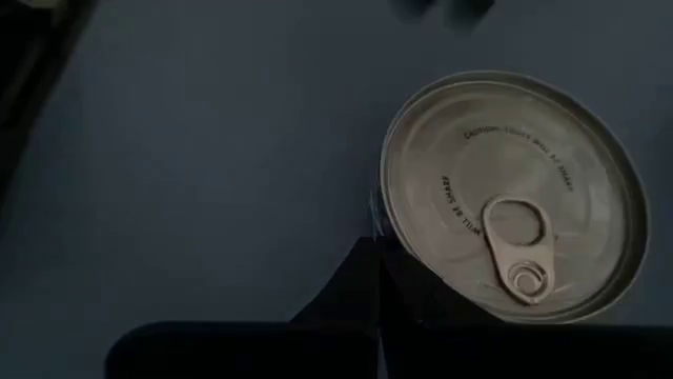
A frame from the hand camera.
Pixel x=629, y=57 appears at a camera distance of 17.4 cm.
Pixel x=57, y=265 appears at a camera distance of 11.6 cm.
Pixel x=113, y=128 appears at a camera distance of 13.8 cm.
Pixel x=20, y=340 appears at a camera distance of 10.6 cm.
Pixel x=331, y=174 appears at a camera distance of 13.8 cm.
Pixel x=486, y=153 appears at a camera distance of 12.4 cm.
